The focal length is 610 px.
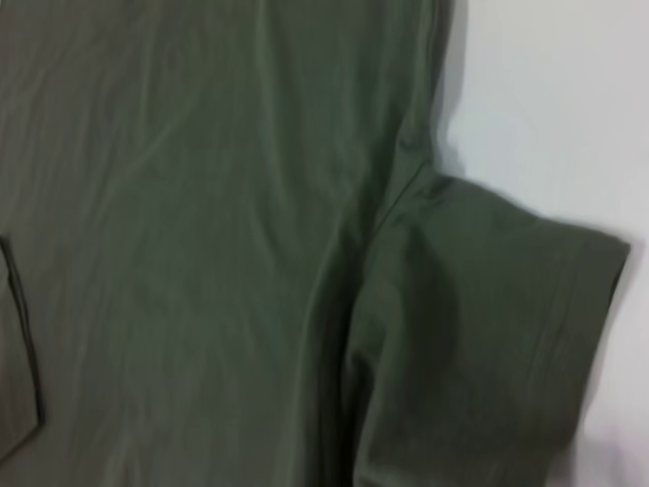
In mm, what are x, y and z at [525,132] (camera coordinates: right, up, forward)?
(81, 47, 257)

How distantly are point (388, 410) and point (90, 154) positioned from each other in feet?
1.073

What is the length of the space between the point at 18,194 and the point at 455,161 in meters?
0.403

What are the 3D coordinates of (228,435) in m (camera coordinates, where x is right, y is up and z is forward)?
(-0.052, -0.097, 0.313)

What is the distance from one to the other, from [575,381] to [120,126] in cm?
36.0

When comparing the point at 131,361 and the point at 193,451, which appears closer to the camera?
the point at 193,451

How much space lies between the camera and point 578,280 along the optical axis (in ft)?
0.743

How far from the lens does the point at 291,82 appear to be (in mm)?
348

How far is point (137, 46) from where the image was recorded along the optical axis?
46.5 cm

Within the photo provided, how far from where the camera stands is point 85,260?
0.434 metres

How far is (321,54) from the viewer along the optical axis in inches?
13.31

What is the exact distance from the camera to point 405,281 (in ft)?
0.881

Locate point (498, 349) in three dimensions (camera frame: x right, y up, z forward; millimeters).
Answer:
(65, -40, 238)

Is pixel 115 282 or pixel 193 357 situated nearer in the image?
pixel 193 357

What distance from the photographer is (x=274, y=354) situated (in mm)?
309

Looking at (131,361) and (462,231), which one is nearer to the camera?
(462,231)

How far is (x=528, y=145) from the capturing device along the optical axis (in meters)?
0.255

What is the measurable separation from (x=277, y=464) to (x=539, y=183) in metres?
0.173

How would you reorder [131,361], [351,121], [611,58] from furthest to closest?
[131,361], [351,121], [611,58]

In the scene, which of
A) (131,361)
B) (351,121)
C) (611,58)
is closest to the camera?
(611,58)

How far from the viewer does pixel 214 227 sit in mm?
360

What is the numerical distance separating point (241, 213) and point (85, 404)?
0.164 metres

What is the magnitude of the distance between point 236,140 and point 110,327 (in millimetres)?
147
